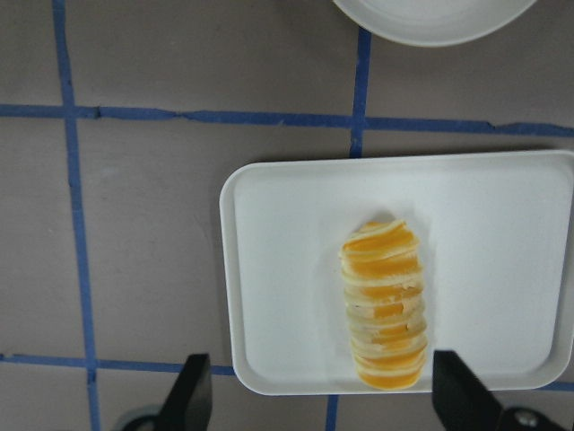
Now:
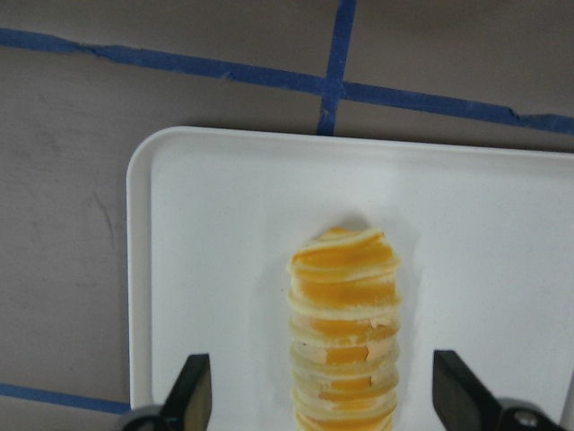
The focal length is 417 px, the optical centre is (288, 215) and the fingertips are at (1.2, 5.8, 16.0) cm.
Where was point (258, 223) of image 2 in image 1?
[313, 224]
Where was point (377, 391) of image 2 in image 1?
[412, 333]
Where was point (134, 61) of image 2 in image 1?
[216, 120]
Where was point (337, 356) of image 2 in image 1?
[382, 311]
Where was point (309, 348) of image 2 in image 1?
[361, 309]
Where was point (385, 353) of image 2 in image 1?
[415, 306]
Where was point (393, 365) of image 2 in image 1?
[421, 314]
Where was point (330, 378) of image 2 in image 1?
[378, 328]
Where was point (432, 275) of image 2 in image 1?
[444, 247]
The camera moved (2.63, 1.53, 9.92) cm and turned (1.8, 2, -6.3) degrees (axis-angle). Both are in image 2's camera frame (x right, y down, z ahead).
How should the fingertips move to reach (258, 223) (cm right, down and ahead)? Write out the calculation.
In image 1: (313, 224)
Lens distortion: small
Corrected for the turn = (313, 224) rotated by (-1.8, -2, 6.3) degrees = (297, 239)
Disparity in x = 297 - 258 = 39 px
Pixels from centre = 297 - 288 = 9 px
Depth = (focal length * move right - pixels from centre * move ahead) / disparity = (417 * 2.63 - 9 * 9.92) / 39 = (1096.71 - 89.28) / 39 = 1007.43 / 39 = 25.8 cm
Right of the camera = (x - centre x) * depth / focal length = (258 - 288) * 25.8 / 417 = -1.9 cm
Down from the camera = (y - centre y) * depth / focal length = (223 - 215) * 25.8 / 417 = 0.5 cm
Offset = (right, down, depth) - fingertips = (-1.9, 0.5, 25.8) - (1.2, 5.8, 16.0) = (-3.1, -5.3, 9.8) cm
If I closed now, would that point be between the fingertips? no
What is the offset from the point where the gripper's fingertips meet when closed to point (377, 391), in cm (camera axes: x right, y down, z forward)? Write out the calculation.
In image 1: (412, 333)
Lens distortion: small
Corrected for the turn = (412, 333) rotated by (-1.8, -2, 6.3) degrees = (383, 358)
Disparity in y = 358 - 391 = -33 px
Pixels from centre = 358 - 215 = 143 px
Depth = (focal length * move down - pixels from centre * move ahead) / disparity = (417 * 1.53 - 143 * 9.92) / (-33) = (638.01 - 1418.56) / (-33) = -780.55 / (-33) = 23.7 cm
Right of the camera = (x - centre x) * depth / focal length = (377 - 288) * 23.7 / 417 = 5.1 cm
Down from the camera = (y - centre y) * depth / focal length = (391 - 215) * 23.7 / 417 = 10.0 cm
Offset = (right, down, depth) - fingertips = (5.1, 10.0, 23.7) - (1.2, 5.8, 16.0) = (3.9, 4.2, 7.7) cm
If I closed now, would that point be between the fingertips? no
